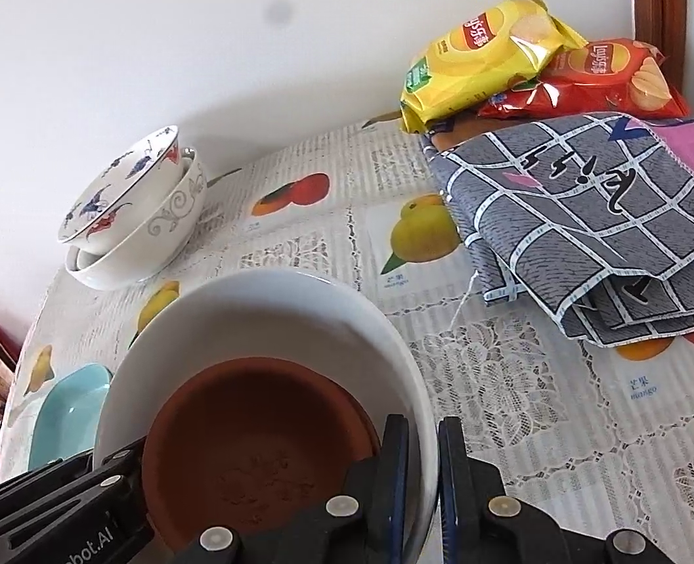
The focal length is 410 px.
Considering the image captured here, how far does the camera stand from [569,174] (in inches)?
9.36

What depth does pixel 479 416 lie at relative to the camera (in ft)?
0.645

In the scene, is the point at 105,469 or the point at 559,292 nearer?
the point at 105,469

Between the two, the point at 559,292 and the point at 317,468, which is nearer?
the point at 317,468

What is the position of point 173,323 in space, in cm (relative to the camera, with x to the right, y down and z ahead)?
(-6.6, 1.4, 14.3)

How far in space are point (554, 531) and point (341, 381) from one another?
0.280 feet

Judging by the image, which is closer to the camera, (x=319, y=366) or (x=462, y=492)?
(x=462, y=492)

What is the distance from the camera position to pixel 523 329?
216mm

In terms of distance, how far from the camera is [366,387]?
125 millimetres

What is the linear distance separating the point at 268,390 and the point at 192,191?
1.027 feet

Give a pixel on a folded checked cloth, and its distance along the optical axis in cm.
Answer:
(645,226), 19.9 cm

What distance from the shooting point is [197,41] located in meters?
0.397

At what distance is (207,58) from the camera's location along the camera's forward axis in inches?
16.25

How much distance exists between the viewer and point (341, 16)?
0.394 metres

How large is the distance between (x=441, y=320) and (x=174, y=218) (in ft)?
0.883

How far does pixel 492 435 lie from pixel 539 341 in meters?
0.061

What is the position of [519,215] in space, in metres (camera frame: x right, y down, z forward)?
(0.089, -0.037, 0.197)

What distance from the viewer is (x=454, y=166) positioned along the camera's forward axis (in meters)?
0.259
